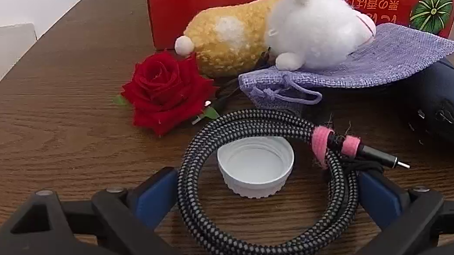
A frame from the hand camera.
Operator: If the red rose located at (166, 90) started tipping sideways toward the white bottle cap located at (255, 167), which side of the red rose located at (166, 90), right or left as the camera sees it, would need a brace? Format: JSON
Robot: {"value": "right"}
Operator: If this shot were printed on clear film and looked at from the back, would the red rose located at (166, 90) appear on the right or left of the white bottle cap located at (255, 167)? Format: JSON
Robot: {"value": "right"}
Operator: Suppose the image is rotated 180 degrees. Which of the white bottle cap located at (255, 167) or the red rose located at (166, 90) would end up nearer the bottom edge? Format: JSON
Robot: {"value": "the red rose"}
